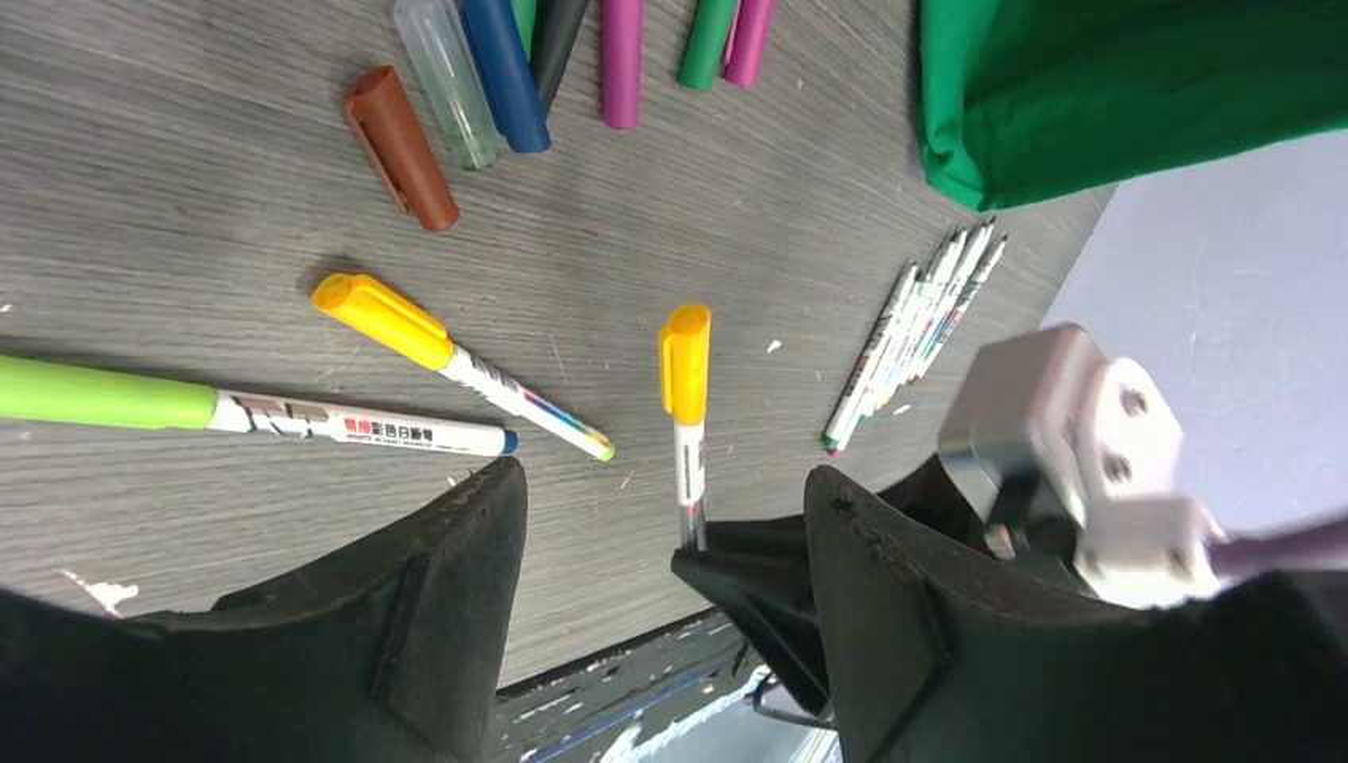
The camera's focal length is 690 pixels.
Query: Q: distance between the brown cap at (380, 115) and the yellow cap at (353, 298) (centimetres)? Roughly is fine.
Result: 5 cm.
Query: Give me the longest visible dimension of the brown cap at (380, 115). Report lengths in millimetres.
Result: 40 mm.
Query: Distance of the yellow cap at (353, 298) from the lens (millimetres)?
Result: 175 mm.
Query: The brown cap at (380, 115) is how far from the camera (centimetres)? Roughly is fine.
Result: 16 cm.
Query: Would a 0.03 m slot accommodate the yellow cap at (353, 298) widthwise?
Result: Yes.
